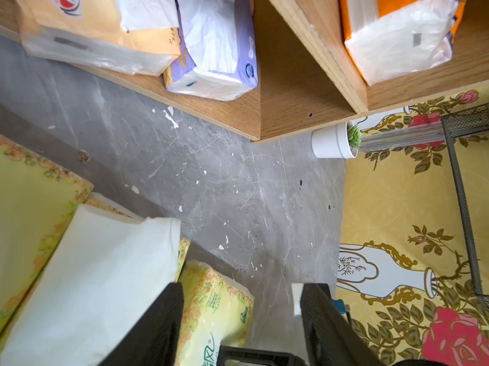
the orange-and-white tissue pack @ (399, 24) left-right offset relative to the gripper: 12.3cm right.
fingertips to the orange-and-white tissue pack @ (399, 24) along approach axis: 13.2cm.
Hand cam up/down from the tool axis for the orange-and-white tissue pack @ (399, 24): Up.
